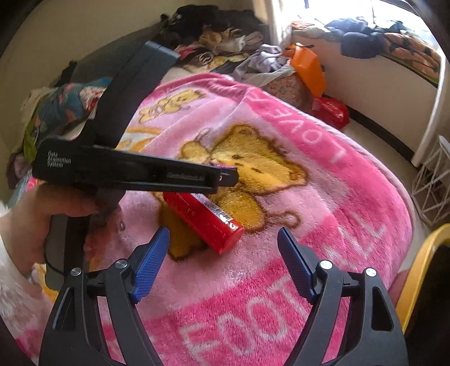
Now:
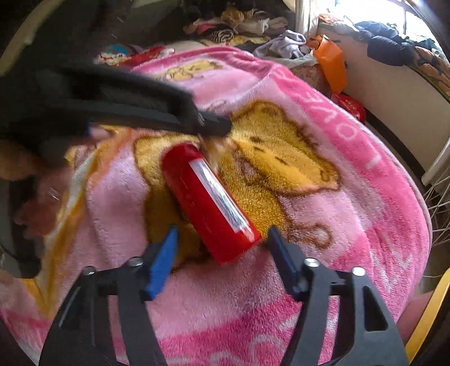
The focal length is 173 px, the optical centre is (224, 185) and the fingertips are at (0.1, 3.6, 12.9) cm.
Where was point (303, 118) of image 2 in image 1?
[273, 133]
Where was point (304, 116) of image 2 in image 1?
[273, 131]
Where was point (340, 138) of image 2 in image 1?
[306, 143]
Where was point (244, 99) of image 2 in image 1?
[224, 125]
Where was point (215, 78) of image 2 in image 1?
[200, 108]
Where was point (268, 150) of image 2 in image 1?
[246, 164]
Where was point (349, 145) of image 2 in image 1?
[314, 147]
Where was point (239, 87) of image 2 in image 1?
[221, 114]
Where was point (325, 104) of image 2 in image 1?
[293, 116]
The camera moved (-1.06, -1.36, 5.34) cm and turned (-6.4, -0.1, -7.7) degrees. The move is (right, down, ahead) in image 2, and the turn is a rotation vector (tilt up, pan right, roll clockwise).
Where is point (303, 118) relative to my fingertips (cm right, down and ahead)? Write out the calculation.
In image 1: (273, 133)
Lens distortion: too large to triangulate
Depth by eye ≈ 18.9 cm
Right of the camera ≈ 10.0 cm
Down from the camera ≈ -8.4 cm
From the fingertips = (right, down, depth) - fingertips = (10.0, -8.4, 18.9) - (0.1, 3.6, 12.9) = (9.9, -12.0, 6.0) cm
Would the fingertips close on that exact spot? no
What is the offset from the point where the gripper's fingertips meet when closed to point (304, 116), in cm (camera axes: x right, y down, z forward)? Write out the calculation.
In image 1: (273, 131)
Lens distortion: too large to triangulate
Depth by eye ≈ 19.0 cm
Right of the camera ≈ 10.1 cm
Down from the camera ≈ -8.7 cm
From the fingertips = (right, down, depth) - fingertips = (10.1, -8.7, 19.0) - (0.1, 3.6, 12.9) = (10.0, -12.3, 6.1) cm
Would the fingertips close on that exact spot? no
